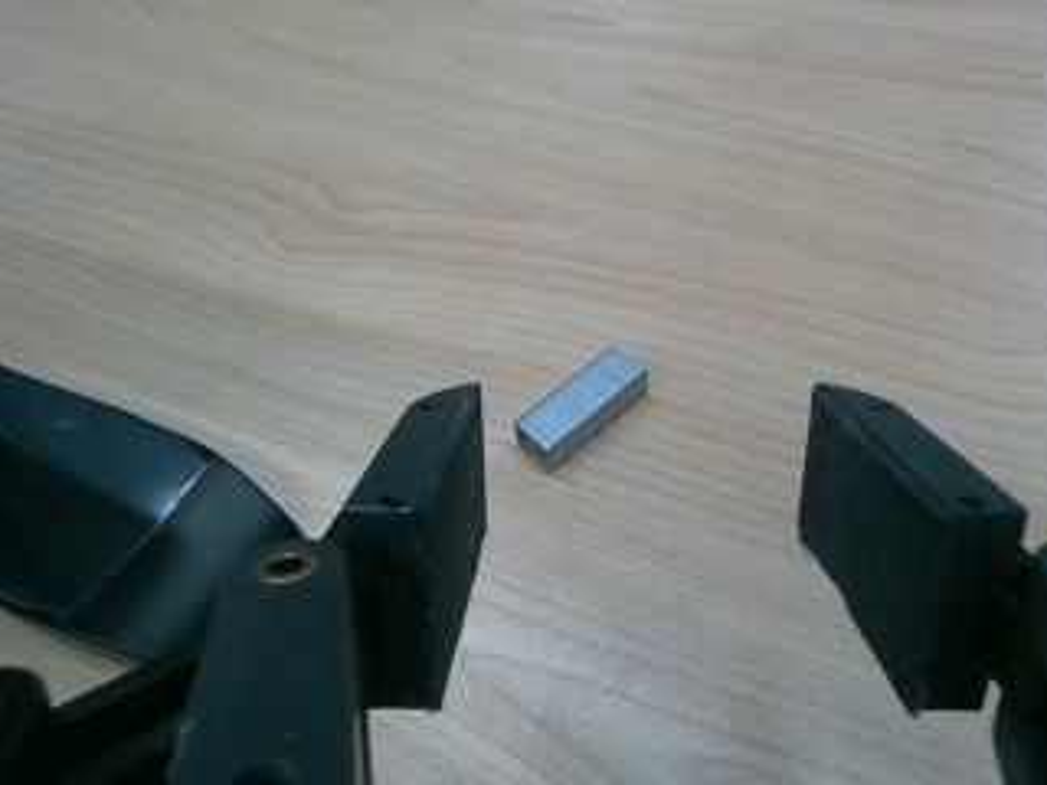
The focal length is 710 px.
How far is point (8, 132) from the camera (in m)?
0.303
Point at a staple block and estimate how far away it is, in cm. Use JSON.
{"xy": [580, 403], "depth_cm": 17.6}
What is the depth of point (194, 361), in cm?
20.8
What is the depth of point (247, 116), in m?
0.297
